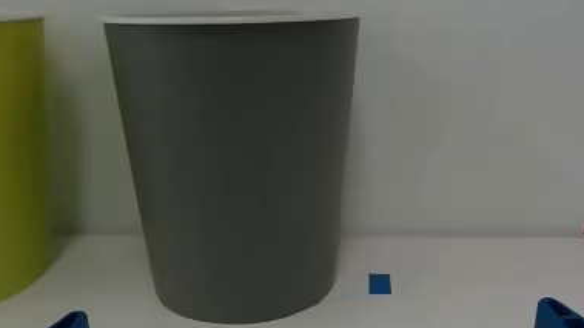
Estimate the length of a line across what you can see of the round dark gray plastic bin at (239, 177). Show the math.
Real size ≈ 16.2 cm
Edge pixels: (131, 167), (344, 167)
Size in the image = 344 - 131 = 213 px
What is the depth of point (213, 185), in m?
0.419
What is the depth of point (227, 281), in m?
0.444
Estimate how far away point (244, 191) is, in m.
0.422
